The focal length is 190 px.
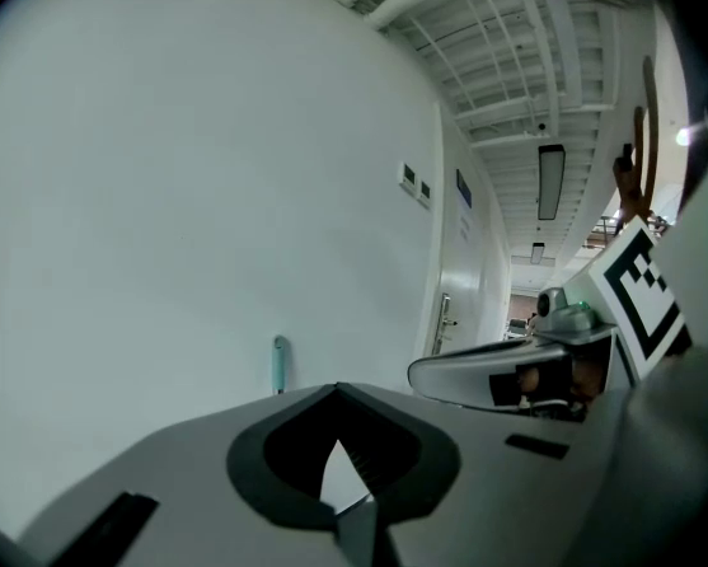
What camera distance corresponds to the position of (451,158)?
0.852 metres

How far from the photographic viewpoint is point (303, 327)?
361 mm

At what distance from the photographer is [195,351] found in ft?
0.736

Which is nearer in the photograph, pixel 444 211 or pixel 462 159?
pixel 444 211

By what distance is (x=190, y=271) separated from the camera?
218 millimetres

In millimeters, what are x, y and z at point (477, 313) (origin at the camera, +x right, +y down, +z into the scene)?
(965, 227, 1367)

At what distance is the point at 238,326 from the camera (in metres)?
0.273

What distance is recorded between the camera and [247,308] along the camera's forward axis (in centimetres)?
28.3

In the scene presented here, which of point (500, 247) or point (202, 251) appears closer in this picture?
point (202, 251)

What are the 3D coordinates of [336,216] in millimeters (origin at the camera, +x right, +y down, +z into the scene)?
(-37, -142, 394)

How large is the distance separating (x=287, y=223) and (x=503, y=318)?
4.549 m

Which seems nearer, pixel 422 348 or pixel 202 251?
pixel 202 251

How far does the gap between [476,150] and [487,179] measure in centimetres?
40.4

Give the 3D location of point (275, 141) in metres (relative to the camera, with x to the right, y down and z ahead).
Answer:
(-0.136, -0.256, 0.282)

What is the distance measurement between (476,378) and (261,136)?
42.0 cm

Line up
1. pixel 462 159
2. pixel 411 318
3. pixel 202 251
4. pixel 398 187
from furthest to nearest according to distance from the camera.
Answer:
pixel 462 159, pixel 411 318, pixel 398 187, pixel 202 251

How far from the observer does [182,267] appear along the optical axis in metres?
0.210

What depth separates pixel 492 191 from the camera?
1.796 m

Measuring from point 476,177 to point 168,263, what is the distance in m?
1.726

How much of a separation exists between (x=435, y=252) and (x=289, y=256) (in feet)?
1.882

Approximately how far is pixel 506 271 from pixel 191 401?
164.23 inches

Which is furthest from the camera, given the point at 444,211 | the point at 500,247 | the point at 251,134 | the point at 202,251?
the point at 500,247

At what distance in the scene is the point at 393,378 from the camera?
0.620 metres
